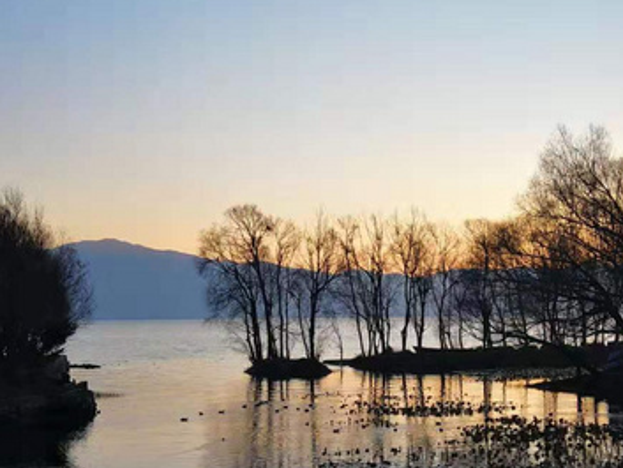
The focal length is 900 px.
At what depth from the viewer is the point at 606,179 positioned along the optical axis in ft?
189

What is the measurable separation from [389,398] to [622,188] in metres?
22.0

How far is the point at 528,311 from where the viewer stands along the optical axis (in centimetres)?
6446

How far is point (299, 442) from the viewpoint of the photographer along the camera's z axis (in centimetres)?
4033

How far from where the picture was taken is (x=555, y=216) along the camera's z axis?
5716cm

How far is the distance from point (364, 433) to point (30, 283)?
1310 inches

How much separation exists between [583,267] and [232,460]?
3114 centimetres

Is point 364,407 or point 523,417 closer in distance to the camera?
point 523,417

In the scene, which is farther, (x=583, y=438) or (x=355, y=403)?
(x=355, y=403)

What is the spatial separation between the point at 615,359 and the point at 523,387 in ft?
28.8

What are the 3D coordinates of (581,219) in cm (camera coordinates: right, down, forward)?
(1701, -85, 5688)

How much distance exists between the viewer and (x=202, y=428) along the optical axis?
1884 inches

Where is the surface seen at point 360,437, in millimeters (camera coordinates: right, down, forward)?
(2299, 9422, 41339)

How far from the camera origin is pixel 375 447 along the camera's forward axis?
37.1 metres

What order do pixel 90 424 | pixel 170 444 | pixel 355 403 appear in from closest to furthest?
pixel 170 444 < pixel 90 424 < pixel 355 403

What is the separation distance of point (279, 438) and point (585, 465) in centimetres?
1619

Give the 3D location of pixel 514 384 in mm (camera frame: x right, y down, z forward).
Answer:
(17474, 12931, 76878)

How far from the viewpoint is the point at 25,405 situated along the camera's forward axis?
5824 centimetres

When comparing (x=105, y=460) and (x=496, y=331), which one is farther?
(x=496, y=331)

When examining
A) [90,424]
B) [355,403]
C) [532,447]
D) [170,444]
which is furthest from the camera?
[355,403]

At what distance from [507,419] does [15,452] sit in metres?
24.1

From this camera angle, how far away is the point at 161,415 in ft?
183

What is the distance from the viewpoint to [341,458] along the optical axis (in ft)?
112
